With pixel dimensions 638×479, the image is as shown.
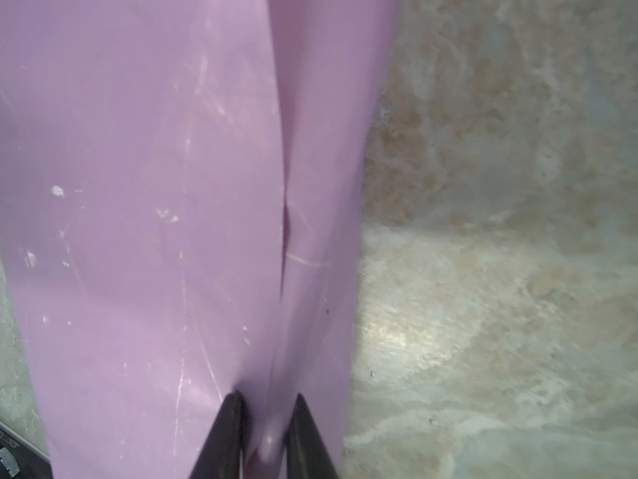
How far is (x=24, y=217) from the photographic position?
9.4 cm

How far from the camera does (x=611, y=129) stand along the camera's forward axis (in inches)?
4.59

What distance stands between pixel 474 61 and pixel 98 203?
133mm

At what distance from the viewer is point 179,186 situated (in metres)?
0.068

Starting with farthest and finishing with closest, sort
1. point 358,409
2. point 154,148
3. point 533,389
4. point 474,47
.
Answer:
point 358,409, point 533,389, point 474,47, point 154,148

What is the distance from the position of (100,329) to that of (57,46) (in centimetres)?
8.3

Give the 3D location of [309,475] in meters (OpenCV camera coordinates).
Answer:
(-0.002, 0.045, 0.065)

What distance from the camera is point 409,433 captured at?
0.169 meters

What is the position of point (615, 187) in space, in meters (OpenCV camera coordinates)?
(0.095, -0.016, 0.121)

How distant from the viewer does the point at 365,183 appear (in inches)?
5.52

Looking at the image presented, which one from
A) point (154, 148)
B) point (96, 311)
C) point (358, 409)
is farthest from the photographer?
point (358, 409)

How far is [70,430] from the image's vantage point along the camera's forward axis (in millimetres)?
129

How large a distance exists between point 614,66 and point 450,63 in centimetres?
4.5

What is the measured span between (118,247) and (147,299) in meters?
0.017

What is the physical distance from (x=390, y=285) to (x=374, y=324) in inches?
0.81

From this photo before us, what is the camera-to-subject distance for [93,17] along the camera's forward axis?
6.5cm

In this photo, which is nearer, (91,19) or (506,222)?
(91,19)

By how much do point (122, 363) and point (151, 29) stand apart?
99 mm

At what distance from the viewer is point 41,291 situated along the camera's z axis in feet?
0.345

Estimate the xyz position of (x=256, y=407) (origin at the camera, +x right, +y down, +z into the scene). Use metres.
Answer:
(-0.017, 0.041, 0.081)

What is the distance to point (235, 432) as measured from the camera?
75 mm

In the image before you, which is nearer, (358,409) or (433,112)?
(433,112)

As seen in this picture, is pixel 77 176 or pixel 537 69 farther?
pixel 537 69
